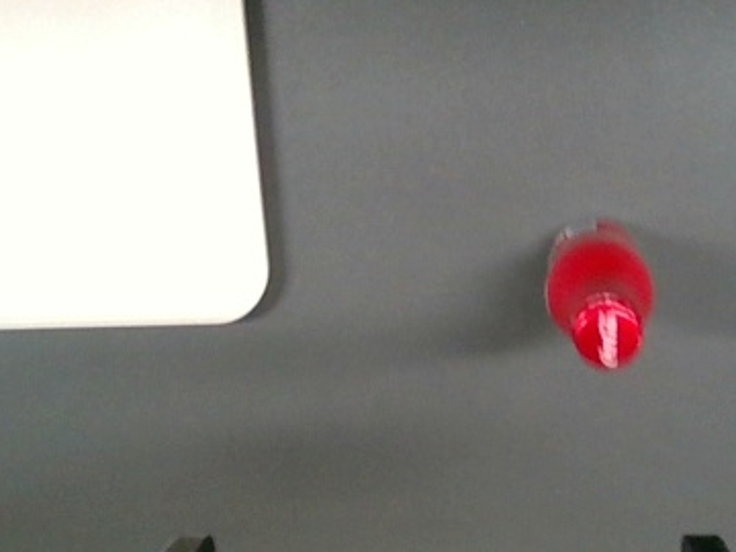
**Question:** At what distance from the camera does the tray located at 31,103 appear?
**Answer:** 0.53 m

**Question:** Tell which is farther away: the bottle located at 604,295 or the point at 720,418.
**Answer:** the point at 720,418

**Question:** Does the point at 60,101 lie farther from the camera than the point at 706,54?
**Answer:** yes

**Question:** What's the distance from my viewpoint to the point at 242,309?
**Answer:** 0.52 m

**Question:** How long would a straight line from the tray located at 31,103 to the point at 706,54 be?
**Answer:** 0.41 m

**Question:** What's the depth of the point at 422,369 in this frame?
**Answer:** 0.50 m

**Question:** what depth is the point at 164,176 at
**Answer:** 0.52 m

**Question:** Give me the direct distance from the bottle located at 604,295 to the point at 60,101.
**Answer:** 0.37 m

